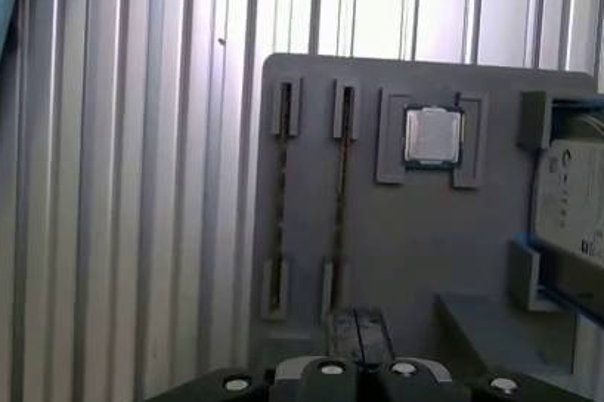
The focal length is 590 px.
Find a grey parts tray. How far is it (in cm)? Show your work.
Location: (396, 175)
Endpoints: (256, 209), (526, 223)
Size in pixels = sqrt((526 - 256)^2 + (223 - 209)^2) = 270 px
True size: about 16.8 cm
Distance from the camera = focal length * true size / size in pixels = 590 * 16.8 / 270 = 36.7 cm
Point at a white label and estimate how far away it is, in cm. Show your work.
Location: (594, 207)
Endpoints: (588, 261), (601, 143)
Size in pixels = sqrt((601 - 588)^2 + (261 - 143)^2) = 119 px
True size: about 5.9 cm
Distance from the camera = focal length * true size / size in pixels = 590 * 5.9 / 119 = 29.3 cm
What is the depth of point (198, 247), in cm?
37.0
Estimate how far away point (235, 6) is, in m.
0.364
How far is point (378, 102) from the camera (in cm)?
35.7
